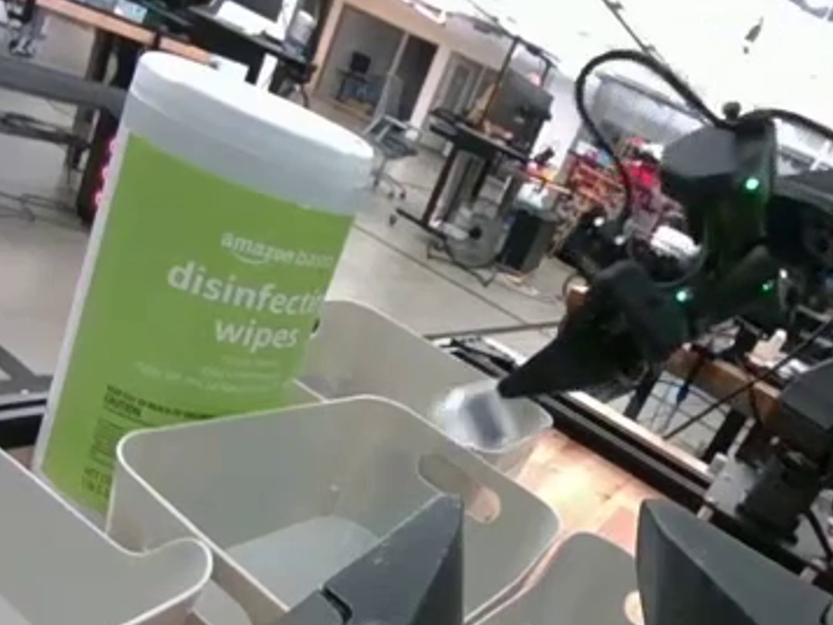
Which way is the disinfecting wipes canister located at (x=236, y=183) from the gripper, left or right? left
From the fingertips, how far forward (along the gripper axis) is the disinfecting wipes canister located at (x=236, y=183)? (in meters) 0.214
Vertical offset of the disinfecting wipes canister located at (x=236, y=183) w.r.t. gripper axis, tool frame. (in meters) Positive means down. -0.040
